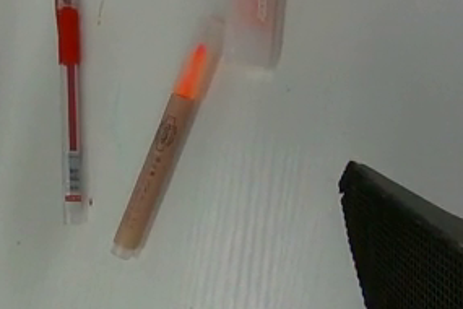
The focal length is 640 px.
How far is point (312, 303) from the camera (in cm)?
25.9
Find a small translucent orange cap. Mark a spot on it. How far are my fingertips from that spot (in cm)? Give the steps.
Where the fingertips would meet: pixel (156, 181), depth ≈ 14.9 cm
Small translucent orange cap: pixel (197, 70), depth ≈ 29.8 cm
Forward = object depth − fingertip depth = 29.8 − 14.9 = 14.9 cm
Right of the fingertips ≈ 1.7 cm
Down from the fingertips ≈ -3.1 cm
Distance = √(forward² + right² + down²) = √(14.9² + 1.7² + (-3.1)²) = 15.3 cm
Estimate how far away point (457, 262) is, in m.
0.091
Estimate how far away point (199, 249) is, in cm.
28.5
